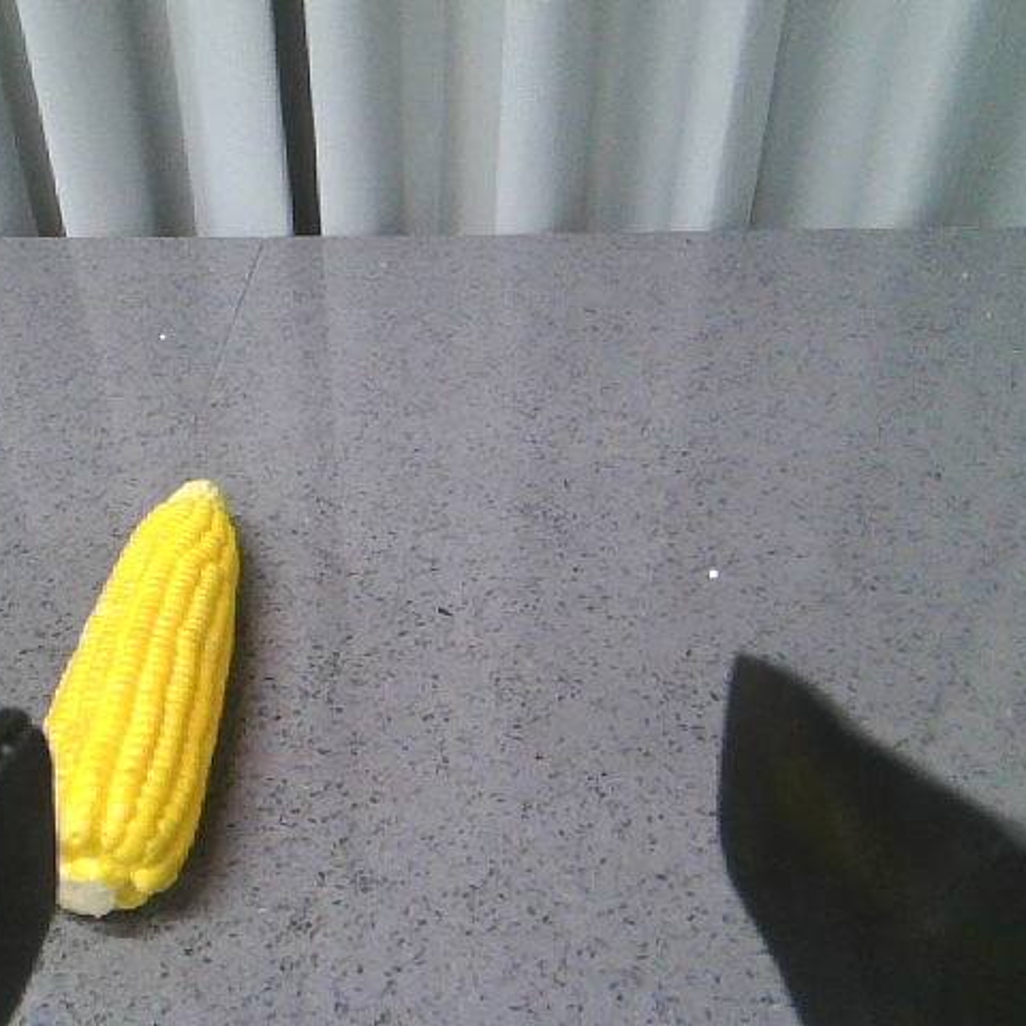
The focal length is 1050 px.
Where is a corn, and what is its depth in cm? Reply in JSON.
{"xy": [131, 727], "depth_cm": 29.8}
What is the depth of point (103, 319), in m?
0.60
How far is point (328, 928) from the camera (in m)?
0.29
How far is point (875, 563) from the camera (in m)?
0.41
